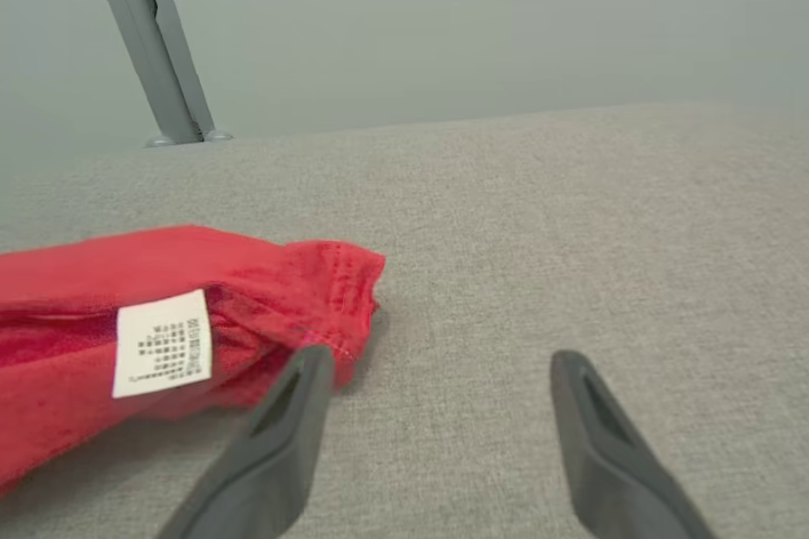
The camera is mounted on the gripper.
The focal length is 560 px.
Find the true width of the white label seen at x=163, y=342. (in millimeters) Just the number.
26
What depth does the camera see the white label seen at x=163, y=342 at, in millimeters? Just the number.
154
